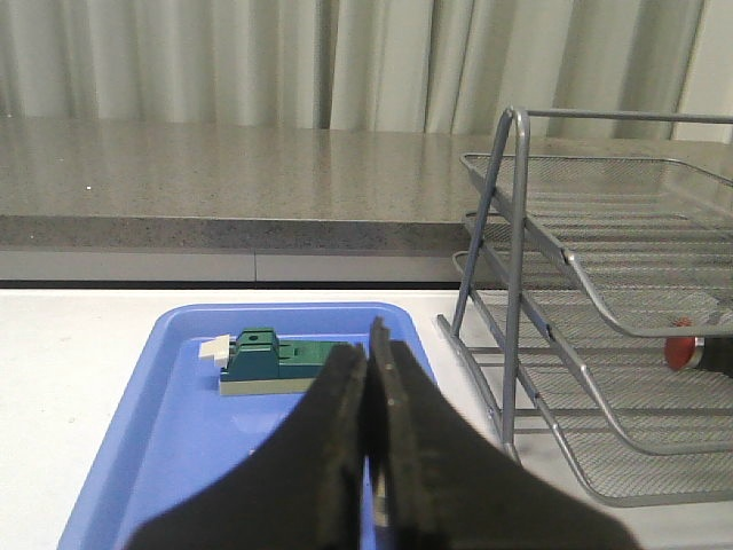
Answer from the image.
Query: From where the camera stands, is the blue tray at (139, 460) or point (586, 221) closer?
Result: the blue tray at (139, 460)
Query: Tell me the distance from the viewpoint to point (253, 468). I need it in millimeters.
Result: I'd estimate 73 mm.
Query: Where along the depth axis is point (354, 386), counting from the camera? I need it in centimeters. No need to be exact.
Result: I'd estimate 10 cm.
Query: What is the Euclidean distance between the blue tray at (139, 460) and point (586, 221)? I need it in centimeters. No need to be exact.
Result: Close to 46 cm.
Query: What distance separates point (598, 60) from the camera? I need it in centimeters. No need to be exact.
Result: It's 126 cm away.
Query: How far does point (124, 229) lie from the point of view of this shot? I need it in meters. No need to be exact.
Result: 0.67 m from the camera.
